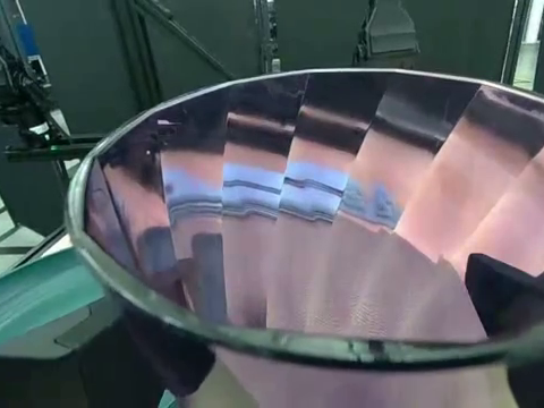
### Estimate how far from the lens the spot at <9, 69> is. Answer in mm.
614 millimetres, roughly.

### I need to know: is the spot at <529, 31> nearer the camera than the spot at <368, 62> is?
no

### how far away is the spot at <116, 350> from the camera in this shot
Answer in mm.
That's 69 millimetres.

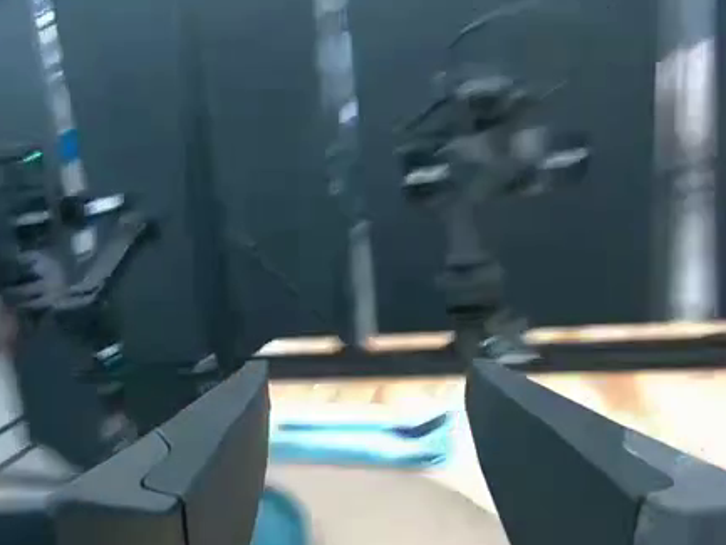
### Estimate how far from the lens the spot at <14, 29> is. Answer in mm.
1529 millimetres, roughly.

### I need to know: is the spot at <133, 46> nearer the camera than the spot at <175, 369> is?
no

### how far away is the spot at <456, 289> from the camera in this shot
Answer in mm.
That's 739 millimetres.

